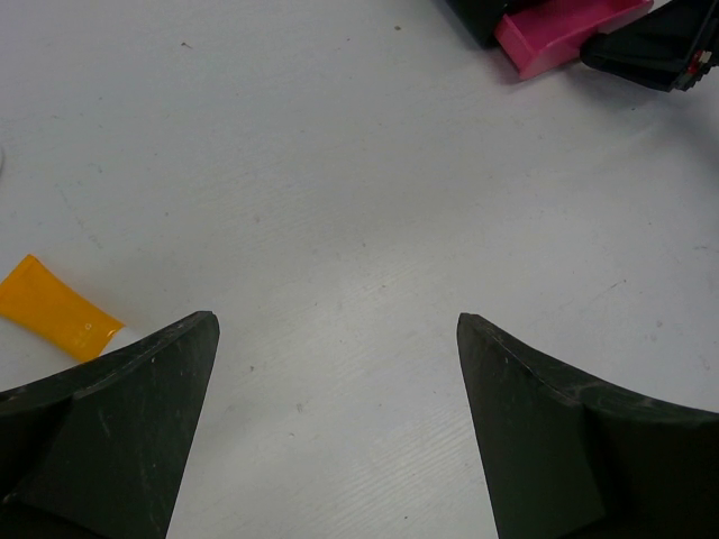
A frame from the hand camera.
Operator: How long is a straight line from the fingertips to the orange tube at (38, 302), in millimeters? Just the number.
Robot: 257
